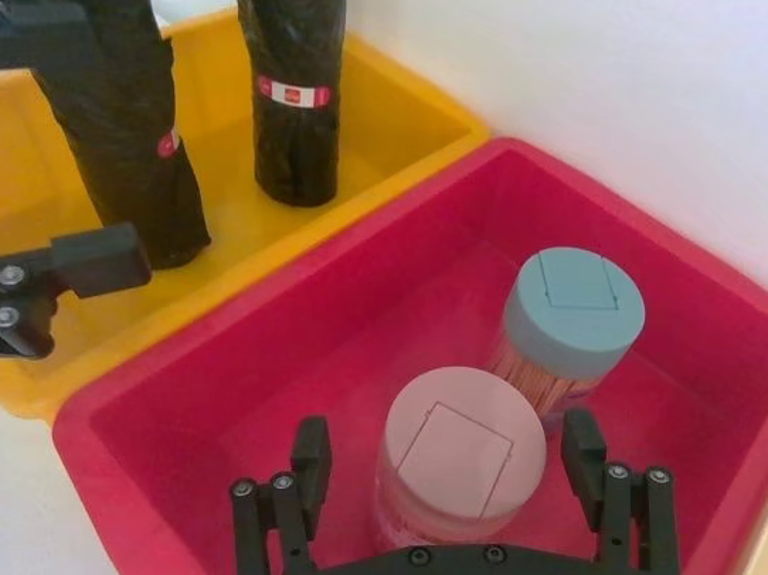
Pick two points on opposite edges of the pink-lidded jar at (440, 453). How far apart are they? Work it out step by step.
Physical size ≈ 4.8 cm
Opposite edges: (383, 453), (546, 453)
Size in pixels = 546 - 383 = 163 px
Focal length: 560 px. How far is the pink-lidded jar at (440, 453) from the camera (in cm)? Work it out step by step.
Depth = focal length · physical size / size in pixels = 560 · 4.8 / 163 = 16.5 cm
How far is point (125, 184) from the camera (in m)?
0.235
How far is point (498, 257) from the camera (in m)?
0.316
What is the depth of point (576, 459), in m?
0.156
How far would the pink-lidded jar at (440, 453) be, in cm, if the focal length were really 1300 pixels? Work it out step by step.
Depth = focal length · physical size / size in pixels = 1300 · 4.8 / 163 = 38.3 cm
